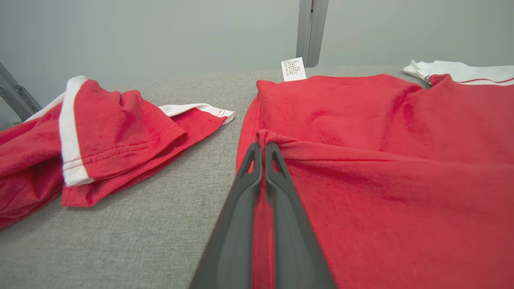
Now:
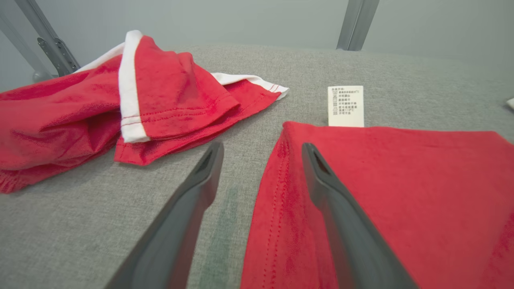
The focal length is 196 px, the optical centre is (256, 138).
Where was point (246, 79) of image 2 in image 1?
[196, 108]
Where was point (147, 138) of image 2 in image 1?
[91, 179]
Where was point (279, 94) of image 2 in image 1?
[225, 118]
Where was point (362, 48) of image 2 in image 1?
[318, 63]
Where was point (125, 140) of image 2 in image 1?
[67, 184]
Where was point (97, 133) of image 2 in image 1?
[42, 181]
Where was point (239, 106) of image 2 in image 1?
[186, 134]
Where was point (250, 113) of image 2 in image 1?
[197, 140]
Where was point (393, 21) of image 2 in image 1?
[341, 35]
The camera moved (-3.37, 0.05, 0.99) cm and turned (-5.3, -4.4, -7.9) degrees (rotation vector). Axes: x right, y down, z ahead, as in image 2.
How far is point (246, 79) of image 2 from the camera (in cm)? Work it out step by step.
Same point in image 1: (196, 108)
Lens distortion: small
With the camera's turn undone = (196, 108) rotated by (5.3, 4.4, 7.9) degrees = (217, 83)
Parallax in x = 217 − 246 = -29 px
Pixels from centre = 217 − 256 = -39 px
Depth = (focal length × move right − pixels from centre × move ahead) / parallax = (196 × (-3.37) − (-39) × 0.99) / (-29) = (-660.52 − (-38.61)) / (-29) = -621.91 / (-29) = 21.4 cm
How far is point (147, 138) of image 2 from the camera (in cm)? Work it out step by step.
Same point in image 1: (91, 179)
Lens distortion: too large to triangulate
Depth by eye ≈ 13.7 cm
